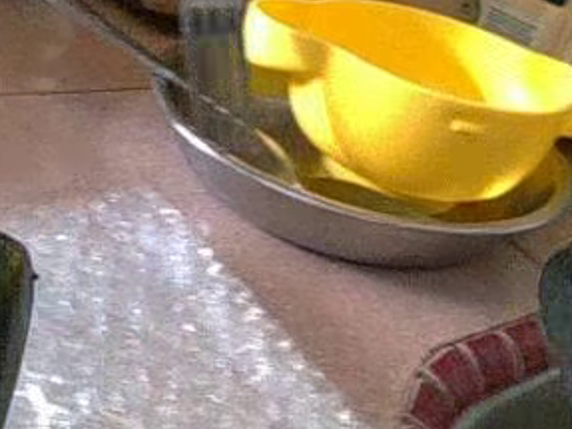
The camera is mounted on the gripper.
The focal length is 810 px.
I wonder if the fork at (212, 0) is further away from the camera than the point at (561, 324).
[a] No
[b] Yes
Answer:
b
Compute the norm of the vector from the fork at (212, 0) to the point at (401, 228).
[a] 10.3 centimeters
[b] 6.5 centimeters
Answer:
a
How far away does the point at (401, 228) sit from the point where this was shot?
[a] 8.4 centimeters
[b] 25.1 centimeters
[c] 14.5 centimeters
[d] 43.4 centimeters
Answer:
b
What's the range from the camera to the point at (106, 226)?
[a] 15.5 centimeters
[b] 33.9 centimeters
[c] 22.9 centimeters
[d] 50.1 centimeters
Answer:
c
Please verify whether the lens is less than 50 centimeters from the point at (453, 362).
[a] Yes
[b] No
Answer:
a
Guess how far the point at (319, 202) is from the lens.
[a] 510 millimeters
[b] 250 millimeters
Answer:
b
